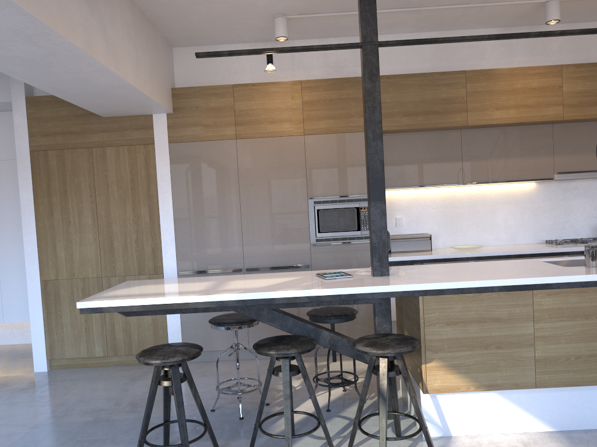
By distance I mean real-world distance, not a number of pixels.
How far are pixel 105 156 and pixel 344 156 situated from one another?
2118 mm

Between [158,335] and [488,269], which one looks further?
[158,335]

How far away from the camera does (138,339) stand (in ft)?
15.3

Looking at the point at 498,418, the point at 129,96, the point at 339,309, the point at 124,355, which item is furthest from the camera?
the point at 124,355

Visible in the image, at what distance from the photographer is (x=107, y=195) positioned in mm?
4604

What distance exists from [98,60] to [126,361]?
285 cm

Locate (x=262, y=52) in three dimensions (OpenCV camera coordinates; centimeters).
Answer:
(-22, -109, 314)

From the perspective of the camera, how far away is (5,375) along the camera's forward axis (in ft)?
15.2

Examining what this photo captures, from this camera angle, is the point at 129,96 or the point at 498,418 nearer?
the point at 498,418

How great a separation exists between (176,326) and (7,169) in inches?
93.7

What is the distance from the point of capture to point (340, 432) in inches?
122

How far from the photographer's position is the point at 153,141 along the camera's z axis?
4.57m

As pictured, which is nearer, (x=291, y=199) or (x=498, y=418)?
(x=498, y=418)

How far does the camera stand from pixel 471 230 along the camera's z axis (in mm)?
5172

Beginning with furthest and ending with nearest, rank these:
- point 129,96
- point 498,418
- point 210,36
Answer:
point 210,36 → point 129,96 → point 498,418

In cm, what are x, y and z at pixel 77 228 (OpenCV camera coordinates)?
(-198, -3, 462)

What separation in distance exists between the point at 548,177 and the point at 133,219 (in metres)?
3.79

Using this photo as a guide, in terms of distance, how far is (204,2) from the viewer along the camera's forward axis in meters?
3.71

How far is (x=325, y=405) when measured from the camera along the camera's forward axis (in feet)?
11.6

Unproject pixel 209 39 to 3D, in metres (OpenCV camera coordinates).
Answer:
(-0.78, -1.68, 4.51)

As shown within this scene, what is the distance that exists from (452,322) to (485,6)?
105 inches

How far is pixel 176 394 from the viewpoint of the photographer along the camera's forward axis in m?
2.71

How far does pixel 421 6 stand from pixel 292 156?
5.18ft
